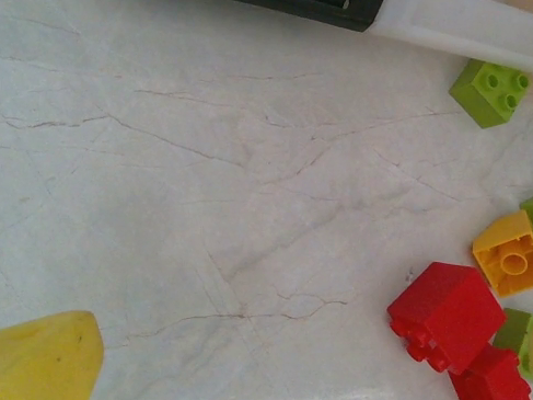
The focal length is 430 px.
If the gripper and the red lego at (x=447, y=316) were listed in the camera's left-to-right order, would the red lego at (x=447, y=316) come last?
Yes.
If a loop walks image rows from top to bottom, which of the red lego at (x=447, y=316) or the orange lego at (x=508, y=251) does it hit last?
The red lego.
Which sideways error, right or left from the camera's view, does the red lego at (x=447, y=316) have when the gripper is the reference?
Right.
